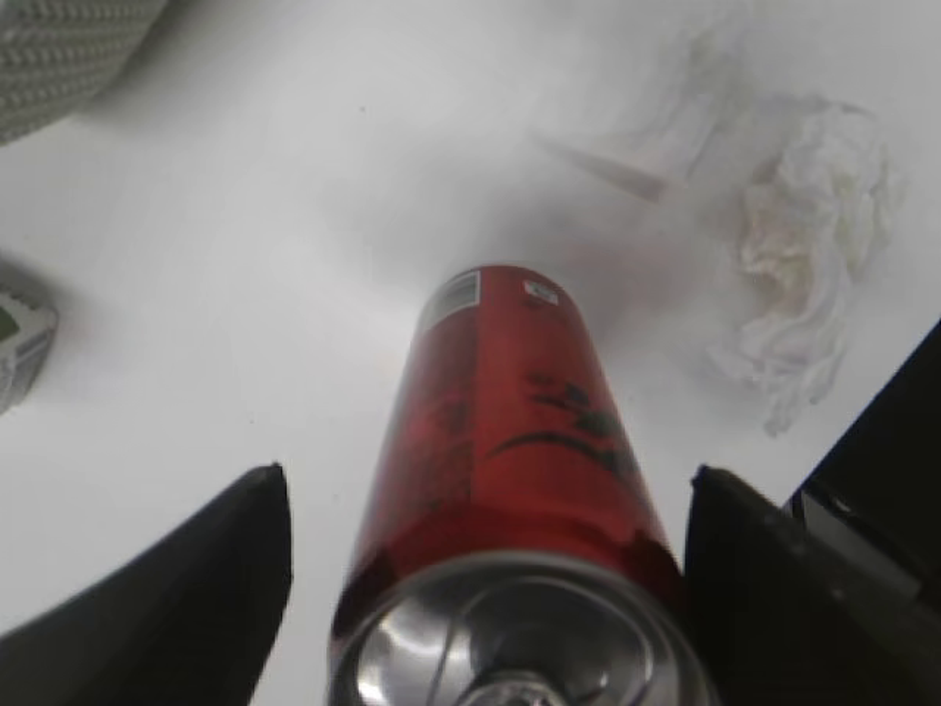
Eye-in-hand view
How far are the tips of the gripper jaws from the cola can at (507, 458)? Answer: My estimate: 1.7 cm.
